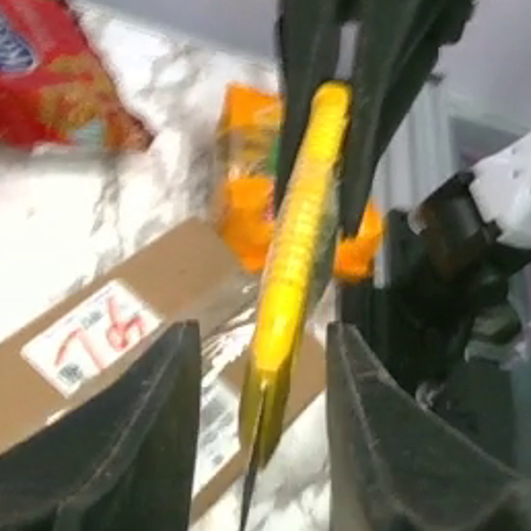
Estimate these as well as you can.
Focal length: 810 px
**Question:** In the horizontal range covered by the yellow cutter seen at 305,213 and the white printed label seen at 99,330, is the white printed label seen at 99,330 at the left or right end?
**Answer:** Left.

**Question:** If some code reports x(the yellow cutter seen at 305,213) > x(the white printed label seen at 99,330) for this photo, which way across the image, left or right, does its x-axis run?
**Answer:** Right.

**Question:** Of the white printed label seen at 99,330 and the yellow cutter seen at 305,213, is the white printed label seen at 99,330 the one that isn't nearer the camera?
**Answer:** Yes.

